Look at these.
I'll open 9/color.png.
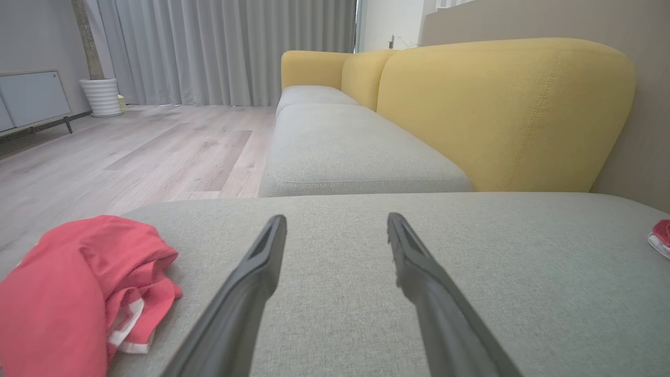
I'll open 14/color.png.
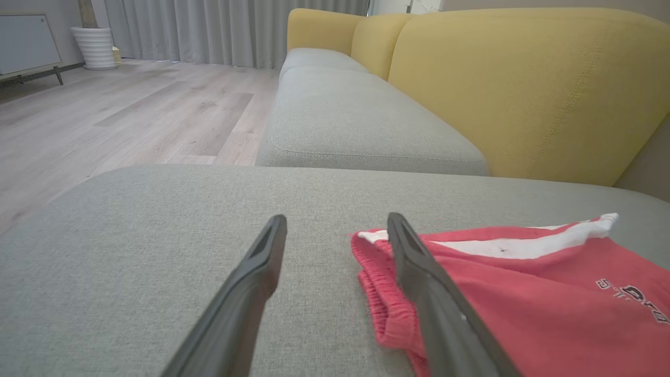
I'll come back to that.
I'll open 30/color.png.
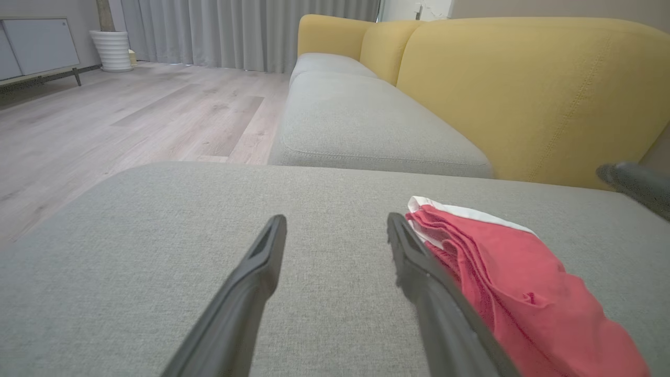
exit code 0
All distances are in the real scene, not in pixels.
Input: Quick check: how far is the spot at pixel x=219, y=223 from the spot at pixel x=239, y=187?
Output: 0.08 m
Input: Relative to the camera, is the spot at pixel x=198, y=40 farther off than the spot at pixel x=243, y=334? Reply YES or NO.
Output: YES
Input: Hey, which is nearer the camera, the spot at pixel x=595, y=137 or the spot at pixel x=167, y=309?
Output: The spot at pixel x=167, y=309
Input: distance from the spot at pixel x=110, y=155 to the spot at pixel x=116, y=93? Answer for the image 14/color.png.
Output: 1.15 m
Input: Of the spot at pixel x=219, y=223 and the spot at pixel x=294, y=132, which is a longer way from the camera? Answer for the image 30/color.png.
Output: The spot at pixel x=294, y=132
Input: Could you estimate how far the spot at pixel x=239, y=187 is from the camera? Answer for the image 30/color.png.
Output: 0.34 m
